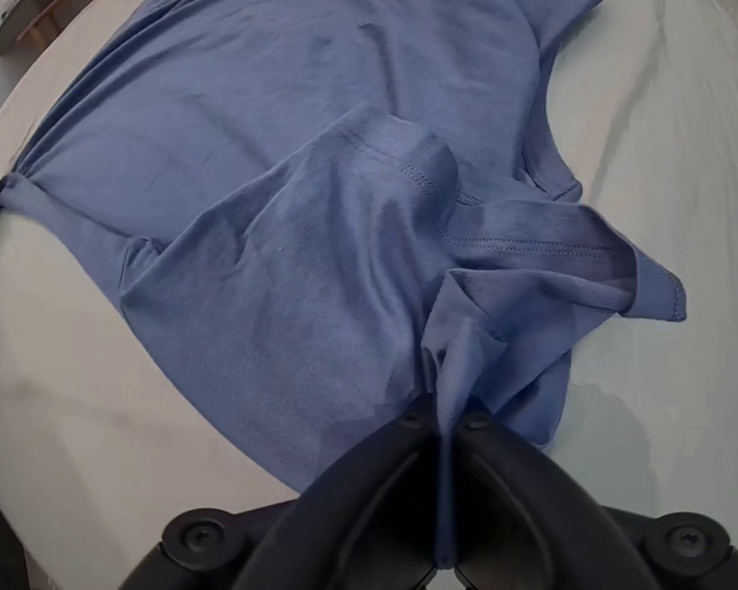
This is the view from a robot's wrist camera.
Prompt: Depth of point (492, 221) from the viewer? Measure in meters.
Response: I'd say 0.134 m.

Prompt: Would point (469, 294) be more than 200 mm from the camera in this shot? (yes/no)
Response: no

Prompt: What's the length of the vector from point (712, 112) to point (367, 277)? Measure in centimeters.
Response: Just about 27.4 cm.

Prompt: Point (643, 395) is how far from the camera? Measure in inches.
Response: I'd estimate 4.3 in.

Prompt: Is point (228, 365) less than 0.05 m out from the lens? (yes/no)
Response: no

